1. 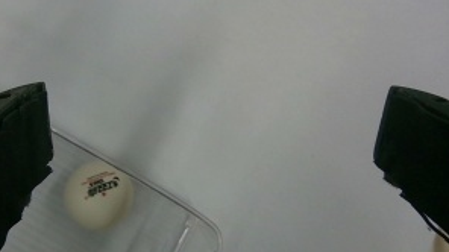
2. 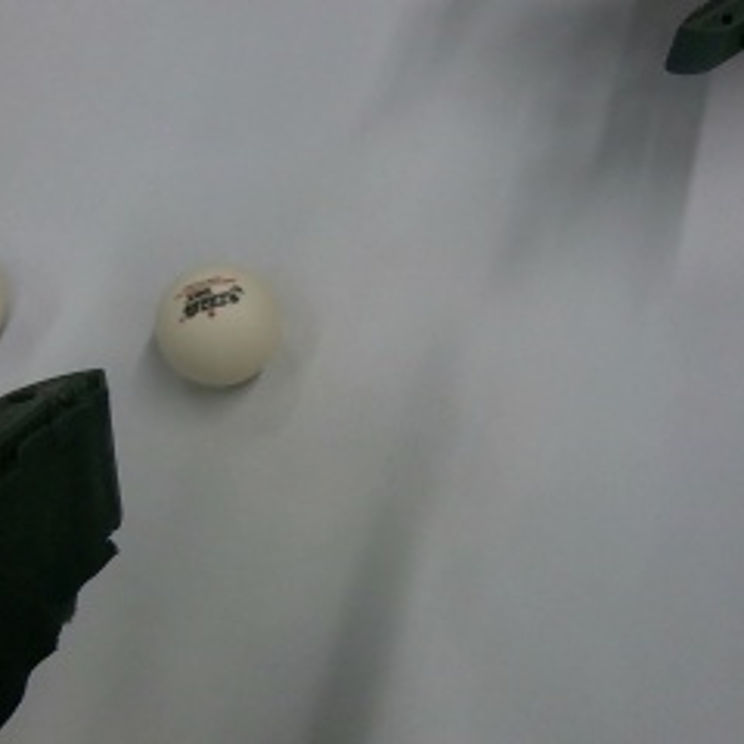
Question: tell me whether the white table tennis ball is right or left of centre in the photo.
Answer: left

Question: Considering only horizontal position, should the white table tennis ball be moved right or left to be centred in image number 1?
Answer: right

